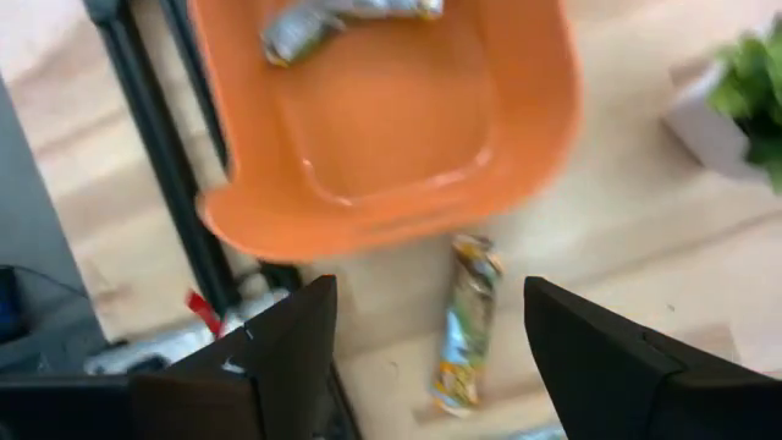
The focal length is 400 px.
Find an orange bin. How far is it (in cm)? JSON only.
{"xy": [391, 122], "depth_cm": 29.2}
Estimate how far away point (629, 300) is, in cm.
28.4
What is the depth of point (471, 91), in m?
0.282
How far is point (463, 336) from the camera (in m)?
0.291
